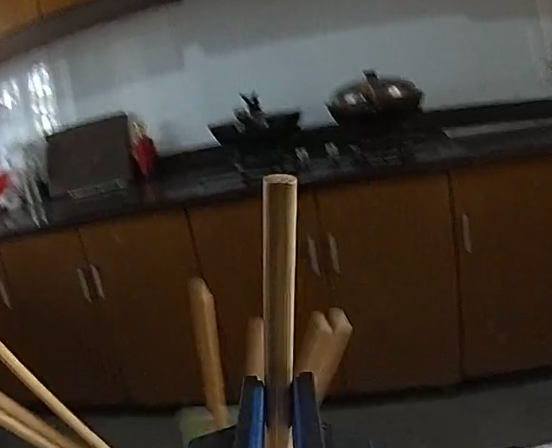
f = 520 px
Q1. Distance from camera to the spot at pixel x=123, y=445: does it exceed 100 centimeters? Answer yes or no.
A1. yes

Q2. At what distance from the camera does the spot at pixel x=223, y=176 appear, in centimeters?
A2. Its depth is about 168.6 centimeters.

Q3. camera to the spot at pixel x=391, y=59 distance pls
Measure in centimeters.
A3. Estimated at 184.7 centimeters.

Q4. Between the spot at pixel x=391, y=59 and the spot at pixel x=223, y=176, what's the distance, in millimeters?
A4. The distance is about 777 millimeters.

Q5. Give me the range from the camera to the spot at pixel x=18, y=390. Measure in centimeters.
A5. 181.8 centimeters.

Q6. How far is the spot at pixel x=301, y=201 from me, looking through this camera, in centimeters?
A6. Roughly 144.5 centimeters.

